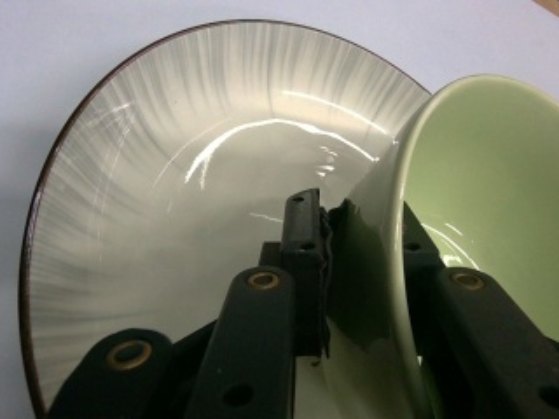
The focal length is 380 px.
[INFO] lens-to-pixel (16, 274) distance: 4.1 inches
[INFO] sensor-to-streaked grey-white plate @ (154, 192) distance: 4.7 inches
[INFO] pixel (65, 304) depth: 3.5 inches
[INFO] pixel (131, 187) depth: 4.4 inches
[INFO] d(the streaked grey-white plate @ (154, 192), pixel (112, 252)): 0.9 inches
[INFO] pixel (180, 41) camera range: 4.5 inches
